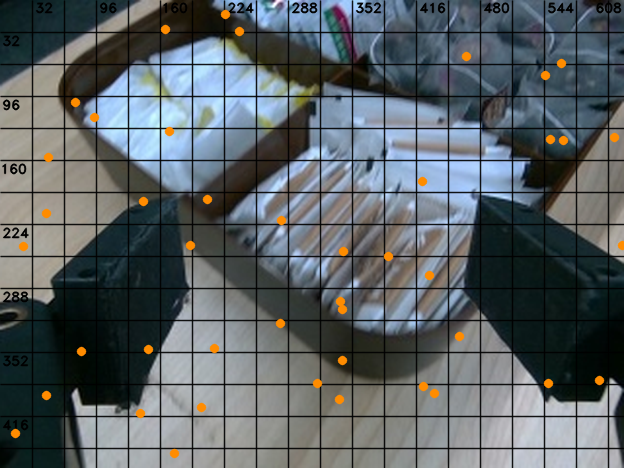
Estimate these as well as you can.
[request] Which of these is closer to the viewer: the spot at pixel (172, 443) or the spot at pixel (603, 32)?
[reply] spot at pixel (172, 443)
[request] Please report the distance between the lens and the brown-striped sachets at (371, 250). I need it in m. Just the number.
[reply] 0.178
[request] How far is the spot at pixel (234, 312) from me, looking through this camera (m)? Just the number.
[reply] 0.218
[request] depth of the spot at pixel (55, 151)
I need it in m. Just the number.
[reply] 0.292
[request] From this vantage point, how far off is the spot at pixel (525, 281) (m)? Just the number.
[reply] 0.086
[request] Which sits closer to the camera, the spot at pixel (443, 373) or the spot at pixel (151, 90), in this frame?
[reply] spot at pixel (443, 373)
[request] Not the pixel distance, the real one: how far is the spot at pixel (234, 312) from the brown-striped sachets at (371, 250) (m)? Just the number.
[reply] 0.083
